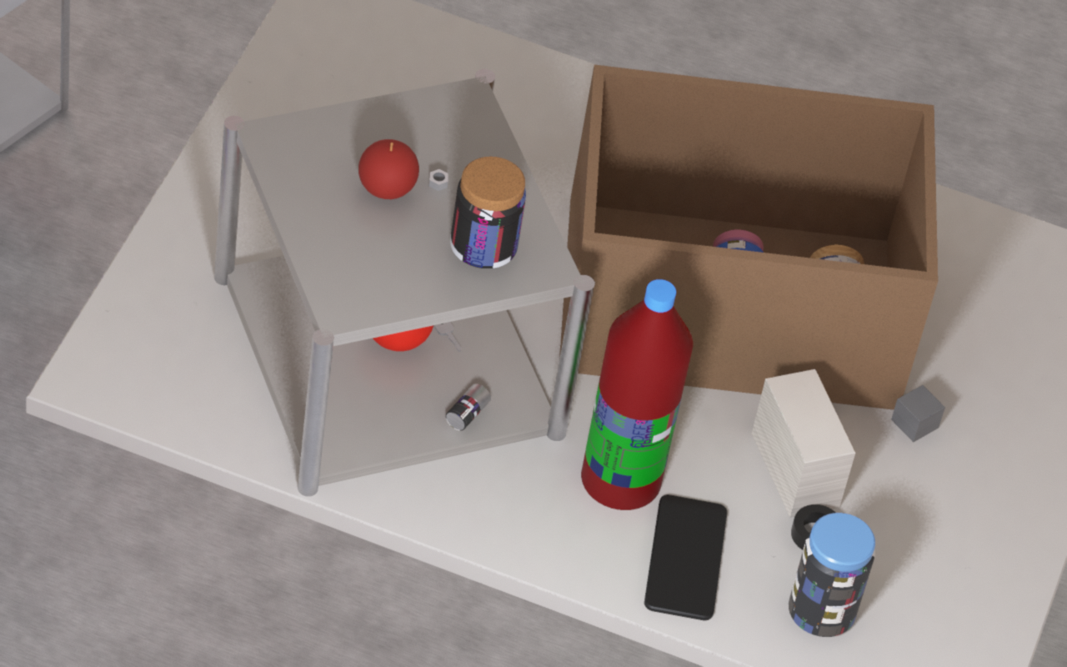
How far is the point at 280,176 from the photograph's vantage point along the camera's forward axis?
3.692m

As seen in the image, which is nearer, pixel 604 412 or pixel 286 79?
pixel 604 412

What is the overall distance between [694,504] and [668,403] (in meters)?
0.175

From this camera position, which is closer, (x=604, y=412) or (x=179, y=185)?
(x=604, y=412)

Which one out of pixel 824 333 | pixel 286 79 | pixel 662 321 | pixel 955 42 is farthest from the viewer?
pixel 955 42

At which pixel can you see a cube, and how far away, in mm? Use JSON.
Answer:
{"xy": [918, 413], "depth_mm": 3861}

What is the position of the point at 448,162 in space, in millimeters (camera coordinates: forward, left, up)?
(3732, 89, 181)

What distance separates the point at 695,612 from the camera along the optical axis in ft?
12.113

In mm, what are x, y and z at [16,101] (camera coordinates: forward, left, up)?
(5079, 744, 334)

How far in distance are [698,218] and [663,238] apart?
0.177 feet

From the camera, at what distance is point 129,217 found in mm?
4983

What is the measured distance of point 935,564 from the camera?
3.778m

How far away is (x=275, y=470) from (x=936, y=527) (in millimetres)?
715

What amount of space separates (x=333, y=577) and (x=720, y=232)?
34.03 inches

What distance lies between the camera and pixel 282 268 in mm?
3919

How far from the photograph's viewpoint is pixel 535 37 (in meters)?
5.302

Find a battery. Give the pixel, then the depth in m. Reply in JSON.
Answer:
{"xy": [468, 407], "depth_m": 3.790}

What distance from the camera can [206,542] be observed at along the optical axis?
15.208 feet

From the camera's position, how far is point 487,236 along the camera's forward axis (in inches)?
141.55
